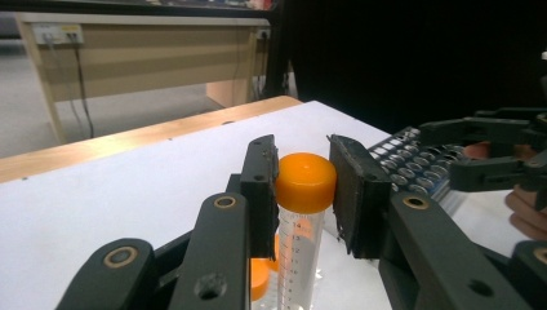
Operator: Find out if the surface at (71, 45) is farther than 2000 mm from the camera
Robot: no
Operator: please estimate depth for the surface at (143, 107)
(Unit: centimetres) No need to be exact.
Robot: roughly 216 cm
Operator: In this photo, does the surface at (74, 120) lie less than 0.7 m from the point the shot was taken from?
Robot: no
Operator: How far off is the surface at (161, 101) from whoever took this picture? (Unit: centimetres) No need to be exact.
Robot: roughly 230 cm
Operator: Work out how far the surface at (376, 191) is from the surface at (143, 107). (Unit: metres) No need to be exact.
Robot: roughly 2.35 m
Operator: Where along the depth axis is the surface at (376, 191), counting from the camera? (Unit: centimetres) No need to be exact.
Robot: roughly 8 cm
